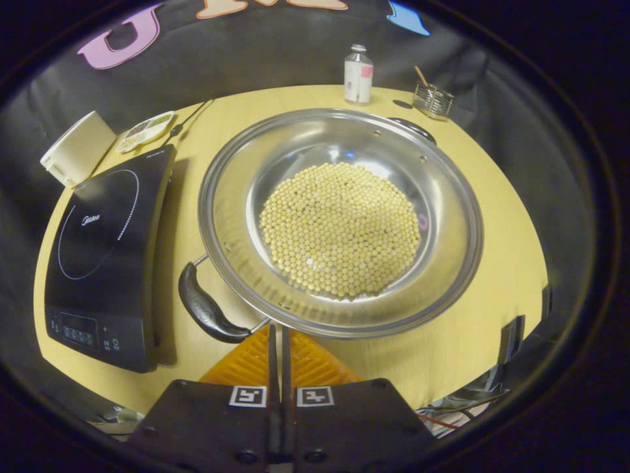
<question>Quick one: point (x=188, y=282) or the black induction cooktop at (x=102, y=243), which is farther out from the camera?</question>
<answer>the black induction cooktop at (x=102, y=243)</answer>
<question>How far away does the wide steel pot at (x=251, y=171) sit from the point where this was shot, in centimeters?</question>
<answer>21.5 cm</answer>
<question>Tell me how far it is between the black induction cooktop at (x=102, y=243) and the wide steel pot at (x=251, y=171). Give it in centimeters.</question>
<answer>21.2 cm</answer>
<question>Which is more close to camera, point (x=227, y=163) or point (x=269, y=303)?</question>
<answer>point (x=269, y=303)</answer>
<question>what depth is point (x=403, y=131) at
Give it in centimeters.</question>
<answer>21.3 cm</answer>
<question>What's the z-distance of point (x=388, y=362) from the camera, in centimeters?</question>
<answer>17.5 cm</answer>
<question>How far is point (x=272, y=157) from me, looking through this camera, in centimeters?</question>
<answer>23.0 cm</answer>
